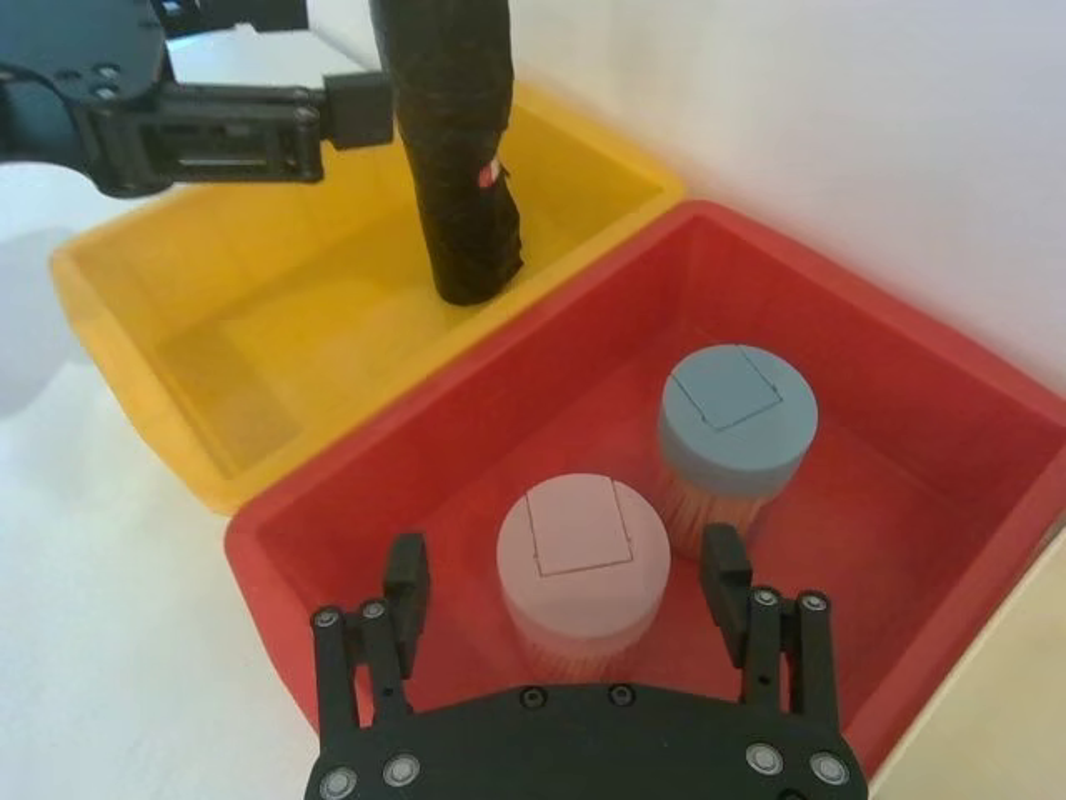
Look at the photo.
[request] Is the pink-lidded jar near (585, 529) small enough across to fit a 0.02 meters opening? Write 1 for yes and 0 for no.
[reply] 0
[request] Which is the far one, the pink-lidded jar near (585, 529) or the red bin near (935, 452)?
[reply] red bin
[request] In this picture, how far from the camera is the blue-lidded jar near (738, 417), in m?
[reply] 0.207
